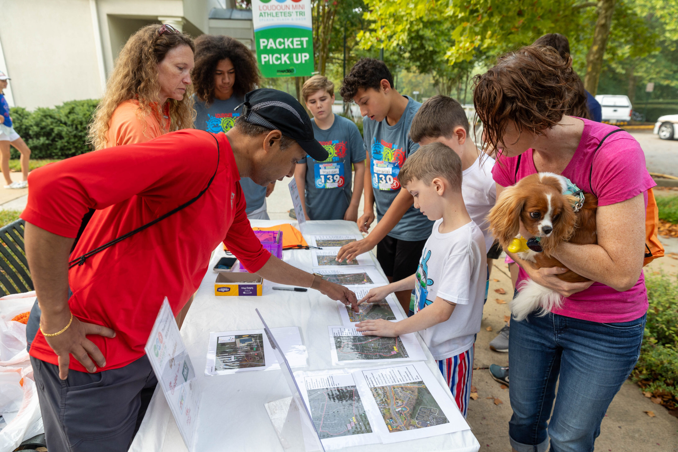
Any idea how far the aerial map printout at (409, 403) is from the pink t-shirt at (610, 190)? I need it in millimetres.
686 millimetres.

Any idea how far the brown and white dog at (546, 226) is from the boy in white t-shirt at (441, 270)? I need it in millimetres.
363 millimetres.

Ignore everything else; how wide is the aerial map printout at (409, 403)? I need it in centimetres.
19.8 centimetres.

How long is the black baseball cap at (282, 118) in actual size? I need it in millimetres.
253 millimetres.

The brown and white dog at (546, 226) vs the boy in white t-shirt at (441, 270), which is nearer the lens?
The brown and white dog.

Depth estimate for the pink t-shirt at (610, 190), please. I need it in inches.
42.4 inches.

